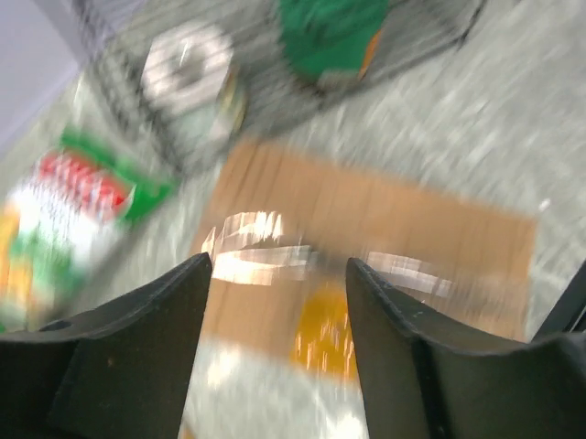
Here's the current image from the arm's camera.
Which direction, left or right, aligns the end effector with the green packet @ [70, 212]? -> Left
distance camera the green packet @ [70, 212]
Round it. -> 16 inches
